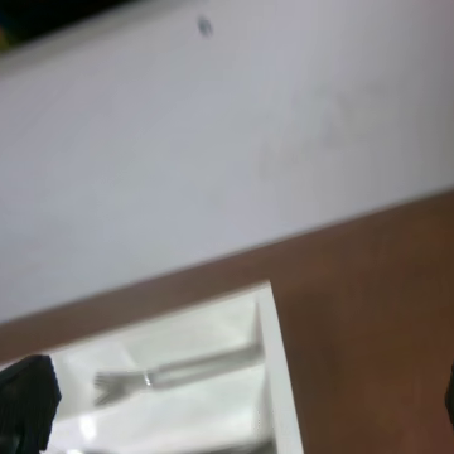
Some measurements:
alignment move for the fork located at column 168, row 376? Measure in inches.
left by 3.5 inches, down by 10.7 inches
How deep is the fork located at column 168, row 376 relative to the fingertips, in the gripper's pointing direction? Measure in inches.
10.7 inches
